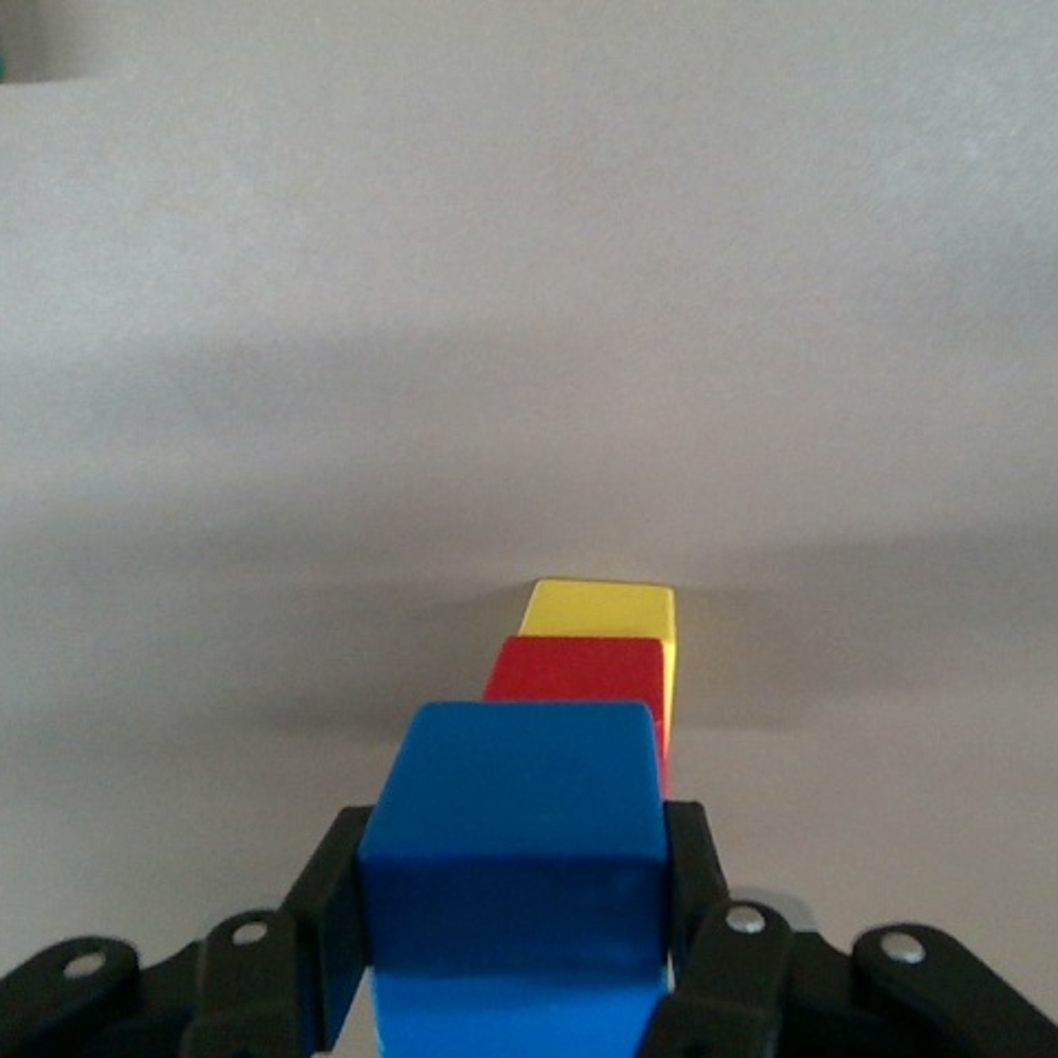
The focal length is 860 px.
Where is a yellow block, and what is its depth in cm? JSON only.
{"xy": [602, 609], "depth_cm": 28.7}
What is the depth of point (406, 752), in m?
0.157
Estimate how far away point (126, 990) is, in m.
0.104
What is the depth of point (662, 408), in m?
0.287
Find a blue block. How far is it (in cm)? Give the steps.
Pixel: (512, 838)
Opposite edges: (360, 879), (664, 879)
Size in the image = 664 - 360 = 304 px
Physical size: about 4.7 cm
Depth = focal length * physical size / size in the image = 860 * 4.7 / 304 = 13.3 cm
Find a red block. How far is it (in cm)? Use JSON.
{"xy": [576, 671], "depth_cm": 24.1}
